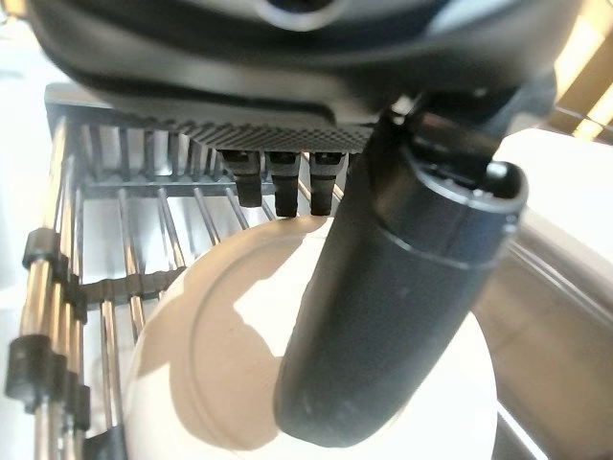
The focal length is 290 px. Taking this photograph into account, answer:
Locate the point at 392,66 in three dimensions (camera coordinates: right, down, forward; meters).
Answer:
(0.012, -0.028, 0.047)

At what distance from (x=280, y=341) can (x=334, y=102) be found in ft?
0.310

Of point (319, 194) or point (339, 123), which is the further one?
point (319, 194)

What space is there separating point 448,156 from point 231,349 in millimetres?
107

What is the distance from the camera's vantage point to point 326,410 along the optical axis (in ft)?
0.255

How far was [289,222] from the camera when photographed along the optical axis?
15.3 cm

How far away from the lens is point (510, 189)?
5.2cm

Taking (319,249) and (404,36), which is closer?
(404,36)

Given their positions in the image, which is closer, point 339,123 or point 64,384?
point 339,123

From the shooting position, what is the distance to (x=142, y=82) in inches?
1.94

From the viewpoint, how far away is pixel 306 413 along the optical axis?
0.083 meters

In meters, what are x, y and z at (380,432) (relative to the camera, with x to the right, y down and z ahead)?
(0.025, 0.076, 0.117)

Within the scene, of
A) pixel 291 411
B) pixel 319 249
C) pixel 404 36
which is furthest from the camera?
pixel 319 249

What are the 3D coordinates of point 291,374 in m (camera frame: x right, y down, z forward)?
(-0.008, 0.037, 0.082)

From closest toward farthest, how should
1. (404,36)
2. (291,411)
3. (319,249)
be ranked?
(404,36), (291,411), (319,249)

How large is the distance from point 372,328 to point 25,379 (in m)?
0.123

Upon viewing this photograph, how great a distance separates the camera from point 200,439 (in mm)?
103

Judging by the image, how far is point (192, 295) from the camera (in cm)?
13.1

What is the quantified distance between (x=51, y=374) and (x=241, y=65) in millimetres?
133

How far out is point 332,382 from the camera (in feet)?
0.232

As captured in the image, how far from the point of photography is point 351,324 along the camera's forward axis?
0.199ft

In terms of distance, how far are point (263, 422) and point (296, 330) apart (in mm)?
51

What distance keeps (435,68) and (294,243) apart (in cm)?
10.7
